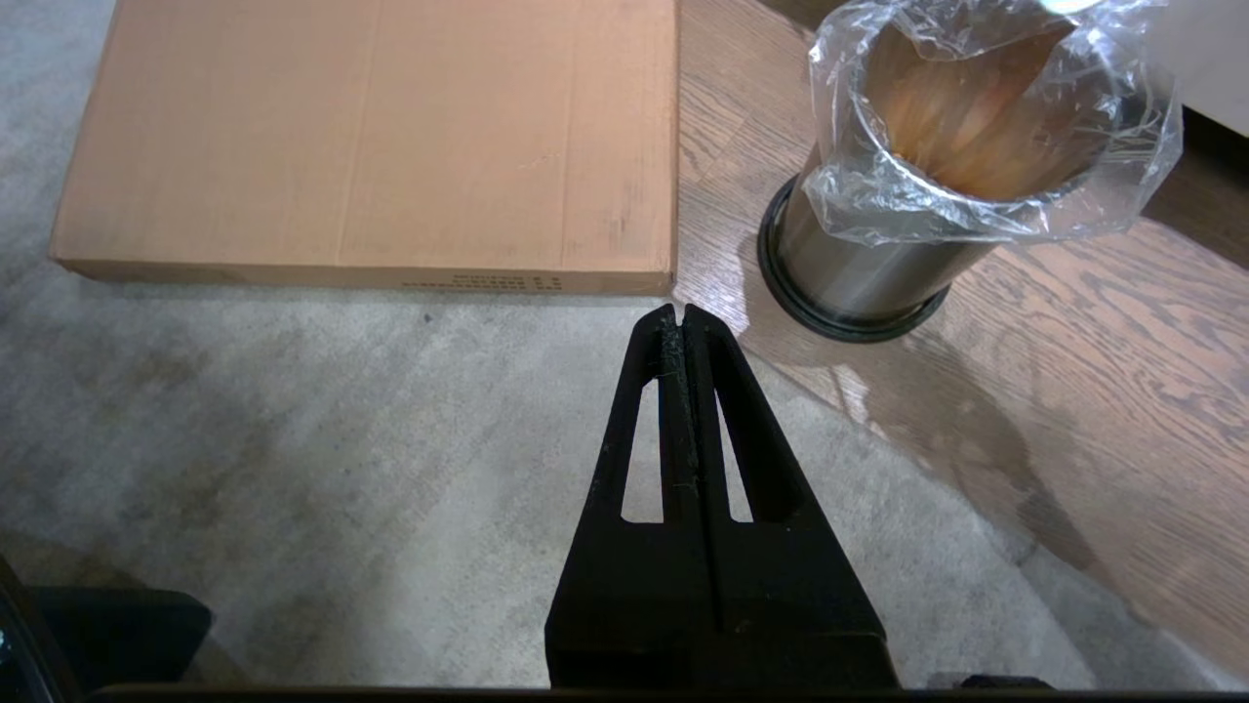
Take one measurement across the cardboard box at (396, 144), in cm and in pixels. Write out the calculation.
Physical span ≈ 70.1 cm
Opposite edges: (75, 141), (677, 148)
Span in pixels = √((677 − 75)² + (148 − 141)²) = 602 px
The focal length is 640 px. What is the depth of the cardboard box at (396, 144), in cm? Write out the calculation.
Depth = focal length × physical span / span in pixels = 640 × 70.1 / 602 = 74.5 cm
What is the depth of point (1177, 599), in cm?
67.5
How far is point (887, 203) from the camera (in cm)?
46.7
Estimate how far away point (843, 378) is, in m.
0.741
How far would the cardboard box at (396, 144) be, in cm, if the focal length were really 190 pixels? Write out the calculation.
Depth = focal length × physical span / span in pixels = 190 × 70.1 / 602 = 22.1 cm
